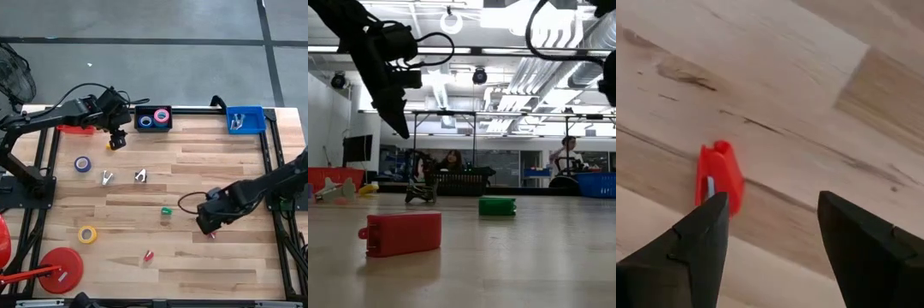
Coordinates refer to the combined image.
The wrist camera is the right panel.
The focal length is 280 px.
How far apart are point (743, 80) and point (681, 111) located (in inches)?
1.49

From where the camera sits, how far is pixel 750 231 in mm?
179

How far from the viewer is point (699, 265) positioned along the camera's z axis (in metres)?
0.065

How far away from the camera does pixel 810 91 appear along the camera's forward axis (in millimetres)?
139

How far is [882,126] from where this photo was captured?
0.477ft

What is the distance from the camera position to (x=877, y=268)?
0.068 meters

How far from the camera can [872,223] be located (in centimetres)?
7.8

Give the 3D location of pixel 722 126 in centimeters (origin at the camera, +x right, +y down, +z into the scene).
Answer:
(-2.6, -1.5, 14.9)

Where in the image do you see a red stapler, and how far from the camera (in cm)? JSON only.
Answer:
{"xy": [719, 177], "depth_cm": 14.2}

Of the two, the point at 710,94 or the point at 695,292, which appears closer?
the point at 695,292

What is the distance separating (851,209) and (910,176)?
84 millimetres

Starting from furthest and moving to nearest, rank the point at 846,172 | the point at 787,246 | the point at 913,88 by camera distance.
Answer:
the point at 787,246 > the point at 846,172 > the point at 913,88

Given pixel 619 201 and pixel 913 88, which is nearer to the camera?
pixel 913 88

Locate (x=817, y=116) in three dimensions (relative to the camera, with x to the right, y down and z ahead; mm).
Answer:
(24, -19, 144)

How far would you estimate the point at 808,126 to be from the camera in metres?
0.147

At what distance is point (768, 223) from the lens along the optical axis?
17.5 cm

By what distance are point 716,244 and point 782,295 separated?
145mm

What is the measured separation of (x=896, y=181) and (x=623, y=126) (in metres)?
0.156
